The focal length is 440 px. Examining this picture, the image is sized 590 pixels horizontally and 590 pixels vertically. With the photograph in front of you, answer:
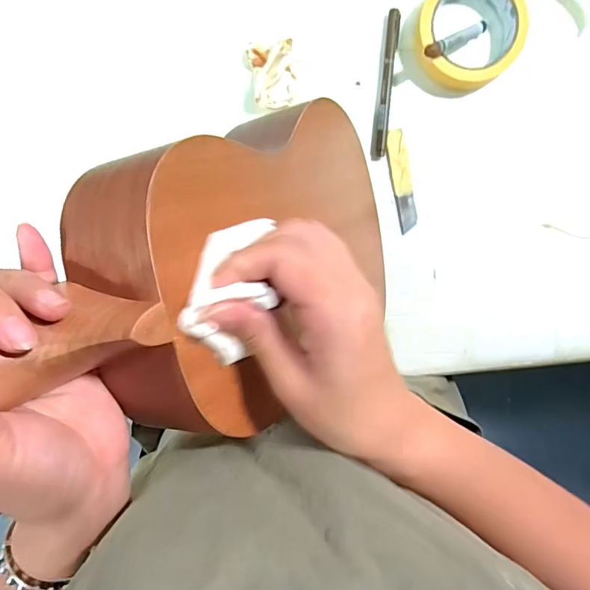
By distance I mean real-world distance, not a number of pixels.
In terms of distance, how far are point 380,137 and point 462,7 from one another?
0.477 ft

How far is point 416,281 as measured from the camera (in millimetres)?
450

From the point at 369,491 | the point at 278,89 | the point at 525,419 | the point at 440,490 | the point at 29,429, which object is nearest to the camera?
the point at 29,429

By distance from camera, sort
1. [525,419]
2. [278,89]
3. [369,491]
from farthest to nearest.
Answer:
[525,419], [278,89], [369,491]

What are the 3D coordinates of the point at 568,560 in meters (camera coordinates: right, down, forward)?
(0.148, 0.144, 0.236)

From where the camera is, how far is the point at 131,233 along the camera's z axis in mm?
183

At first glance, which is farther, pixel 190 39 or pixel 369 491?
pixel 190 39

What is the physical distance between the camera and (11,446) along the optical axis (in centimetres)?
15.4

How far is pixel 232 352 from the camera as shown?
7.91 inches

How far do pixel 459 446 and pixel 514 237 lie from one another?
0.941 ft

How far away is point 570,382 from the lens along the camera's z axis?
150.7 centimetres

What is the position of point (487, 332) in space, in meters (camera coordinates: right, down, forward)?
(0.199, 0.039, 0.451)

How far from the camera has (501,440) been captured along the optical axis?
1821 millimetres

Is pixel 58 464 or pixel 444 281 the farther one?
pixel 444 281

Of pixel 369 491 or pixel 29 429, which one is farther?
pixel 369 491

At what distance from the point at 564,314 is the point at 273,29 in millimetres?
407

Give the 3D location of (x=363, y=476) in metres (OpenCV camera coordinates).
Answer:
(0.031, 0.084, 0.200)

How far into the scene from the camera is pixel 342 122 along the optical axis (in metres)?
0.354

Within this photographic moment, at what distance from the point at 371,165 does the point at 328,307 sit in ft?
0.992

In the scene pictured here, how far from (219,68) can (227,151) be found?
270mm

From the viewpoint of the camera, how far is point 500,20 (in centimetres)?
42.1

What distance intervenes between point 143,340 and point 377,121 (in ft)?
1.150

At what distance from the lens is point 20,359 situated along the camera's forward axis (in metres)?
0.167
